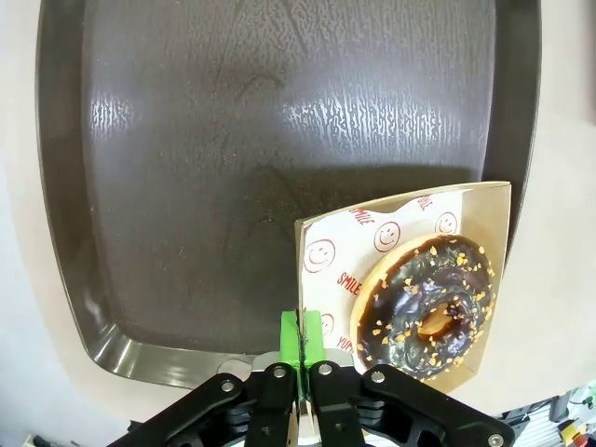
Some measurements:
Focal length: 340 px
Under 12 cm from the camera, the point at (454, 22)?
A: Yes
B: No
B
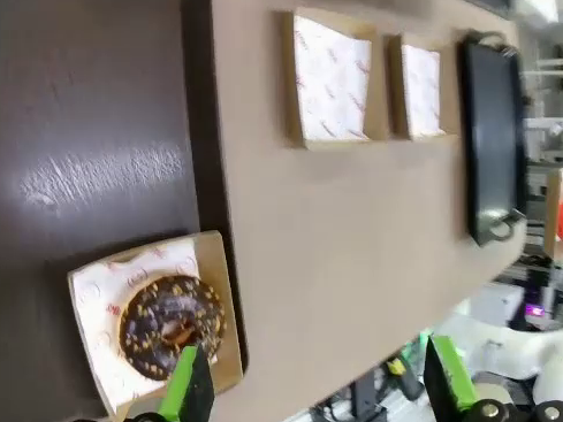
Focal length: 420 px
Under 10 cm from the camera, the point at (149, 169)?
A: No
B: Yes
A
